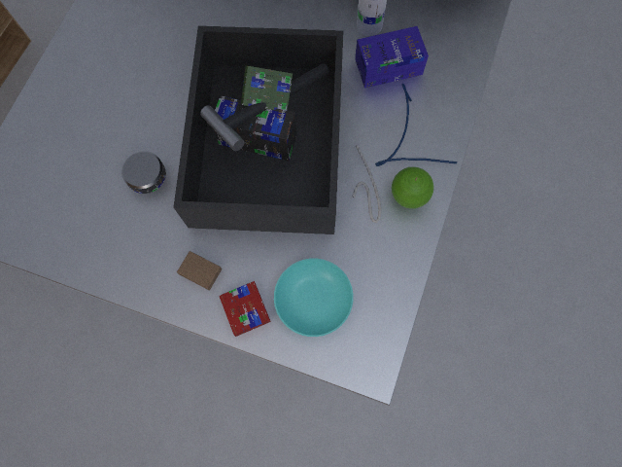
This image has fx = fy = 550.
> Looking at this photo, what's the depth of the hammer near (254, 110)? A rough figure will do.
108cm.
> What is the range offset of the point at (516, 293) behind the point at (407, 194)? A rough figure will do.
89cm.
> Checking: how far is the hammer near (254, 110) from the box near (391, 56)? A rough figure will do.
32cm.
